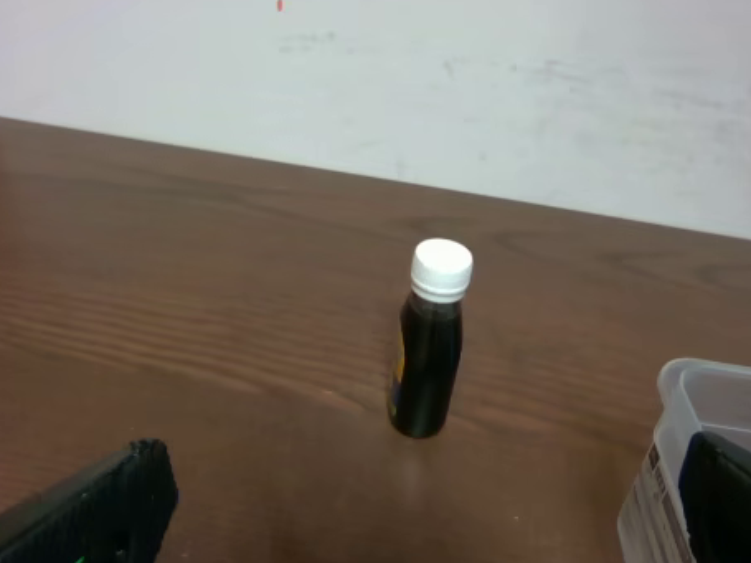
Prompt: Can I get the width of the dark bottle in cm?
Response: About 3.2 cm

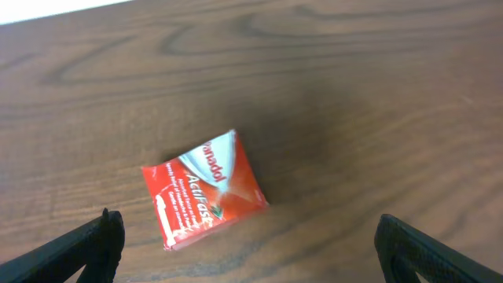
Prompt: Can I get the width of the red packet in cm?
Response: About 8.1 cm

